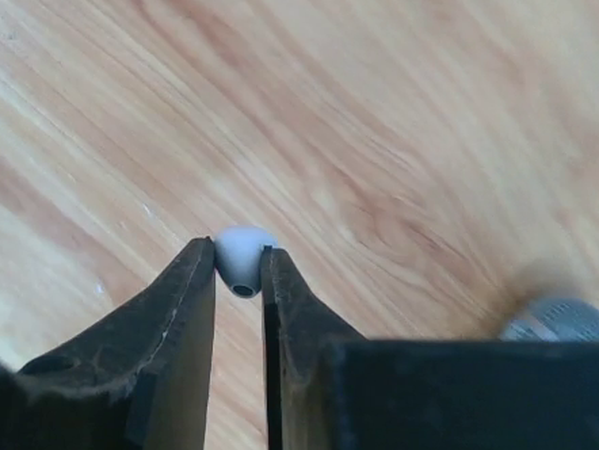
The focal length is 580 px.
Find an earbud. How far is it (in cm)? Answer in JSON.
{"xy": [244, 240], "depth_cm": 14.3}
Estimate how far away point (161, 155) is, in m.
0.236
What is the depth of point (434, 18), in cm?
24.1
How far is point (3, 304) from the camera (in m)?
0.242
